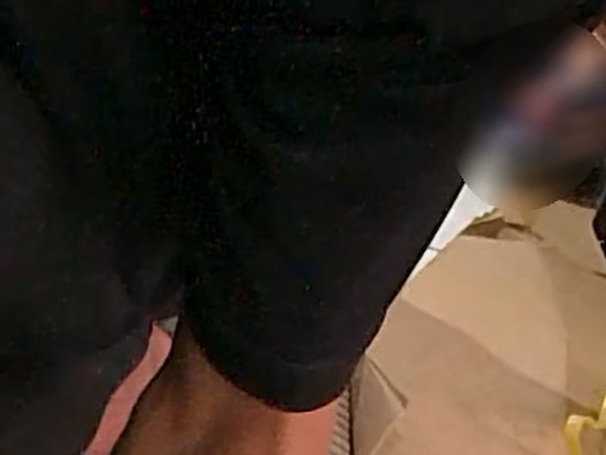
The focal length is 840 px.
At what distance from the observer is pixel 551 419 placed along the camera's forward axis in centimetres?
51.8

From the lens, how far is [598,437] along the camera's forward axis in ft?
1.71

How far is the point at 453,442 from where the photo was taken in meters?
0.48

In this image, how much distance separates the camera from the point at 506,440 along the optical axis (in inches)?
19.40
